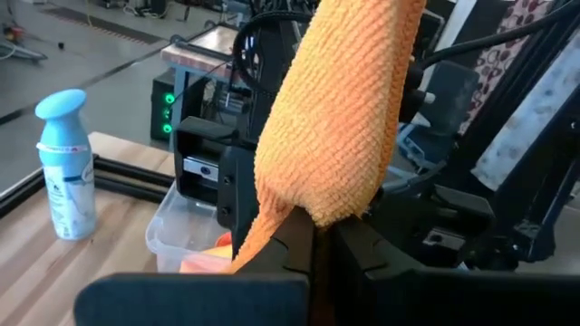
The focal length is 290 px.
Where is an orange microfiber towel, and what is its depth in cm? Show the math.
Position in the image: (327, 139)
Opposite edges: (266, 122), (391, 150)
Size in the image = sqrt((391 - 266)**2 + (150 - 122)**2) = 128 px
Actual size ~ 4.1 cm
Distance = focal length * actual size / size in the image = 290 * 4.1 / 128 = 9.3 cm
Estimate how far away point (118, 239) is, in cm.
50.5
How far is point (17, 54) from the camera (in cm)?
277.7
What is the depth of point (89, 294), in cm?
3.4
